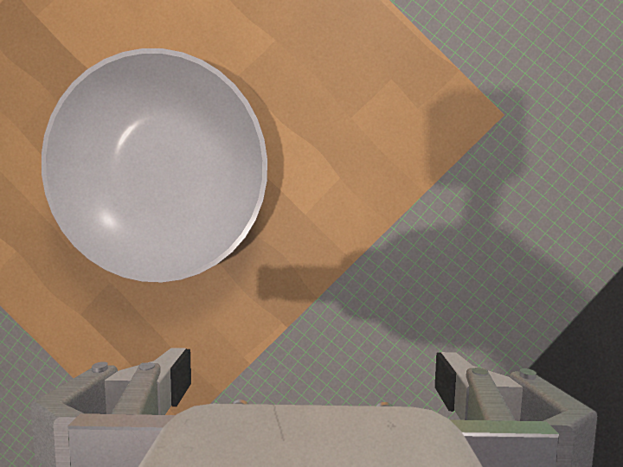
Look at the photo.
Behind the spot at column 285, row 393, at a greater camera distance, sits the spot at column 585, row 367, by 0.731 m.
The camera is separated from the bowl at column 154, row 165 by 0.264 m.
The camera is separated from the spot at column 478, row 156 by 0.256 m.
Of the spot at column 598, row 9 and the spot at column 189, row 375, the one with the larger depth is the spot at column 598, row 9.
In this image, the depth of the spot at column 201, row 129 is roughly 0.261 m.
Measured point to point, the bowl at column 154, row 165 and the spot at column 598, row 9 are 0.304 m apart.
